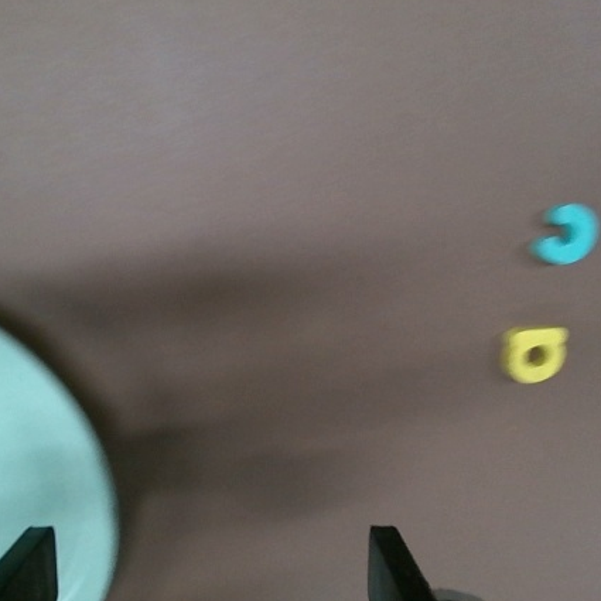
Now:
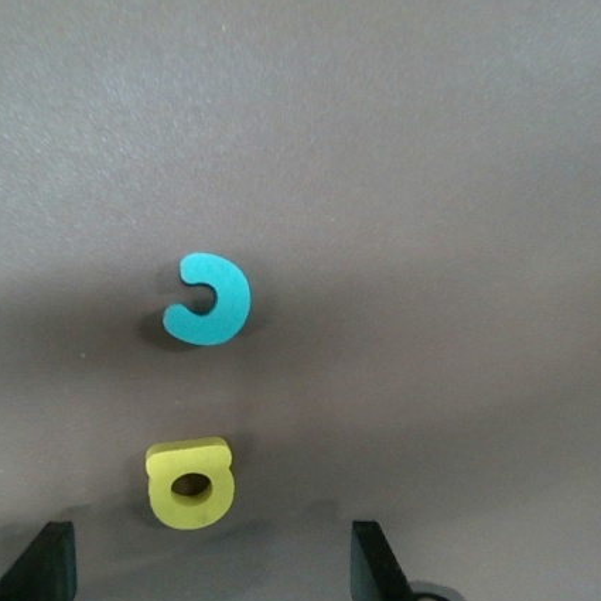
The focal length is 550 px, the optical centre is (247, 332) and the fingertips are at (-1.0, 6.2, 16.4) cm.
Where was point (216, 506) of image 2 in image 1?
[549, 368]
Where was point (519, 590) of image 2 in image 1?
out of view
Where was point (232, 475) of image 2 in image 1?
[566, 348]
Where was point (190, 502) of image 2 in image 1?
[532, 365]
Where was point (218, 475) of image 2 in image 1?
[556, 348]
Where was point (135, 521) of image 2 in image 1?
[489, 378]
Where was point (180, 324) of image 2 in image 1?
[548, 249]
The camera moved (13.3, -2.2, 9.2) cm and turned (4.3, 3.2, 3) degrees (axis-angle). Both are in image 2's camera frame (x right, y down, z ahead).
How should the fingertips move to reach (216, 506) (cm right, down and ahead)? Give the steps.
Match in image 1: (549, 368)
Lens distortion: small
With the camera's turn undone = (549, 368) rotated by (-4.3, -3.2, -3) degrees = (514, 393)
Disparity in x = 514 - 216 = 298 px
Pixels from centre = 514 - 247 = 267 px
Depth = (focal length * move right - pixels from centre * move ahead) / disparity = (550 * 13.3 - 267 * 9.2) / 298 = (7315 - 2456.4) / 298 = 4858.6 / 298 = 16.3 cm
Right of the camera = (x - centre x) * depth / focal length = (216 - 247) * 16.3 / 550 = -0.9 cm
Down from the camera = (y - centre y) * depth / focal length = (506 - 332) * 16.3 / 550 = 5.2 cm
From the fingertips = (right, down, depth) - fingertips = (-0.9, 5.2, 16.3) - (-1.0, 6.2, 16.4) = (0.1, -1.0, -0.1) cm
If I closed now, would that point be between the fingertips? maybe
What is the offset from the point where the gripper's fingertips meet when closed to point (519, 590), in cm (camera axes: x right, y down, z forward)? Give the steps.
Match in image 1: out of view, so can't triangulate
Estimated depth: about 19.4 cm
Right of the camera = (x - centre x) * depth / focal length = (519 - 247) * 19.4 / 550 = 9.6 cm
Down from the camera = (y - centre y) * depth / focal length = (590 - 332) * 19.4 / 550 = 9.1 cm
From the fingertips = (right, down, depth) - fingertips = (9.6, 9.1, 19.4) - (-1.0, 6.2, 16.4) = (10.6, 2.9, 3.0) cm
If I closed now, would that point be between the fingertips? no
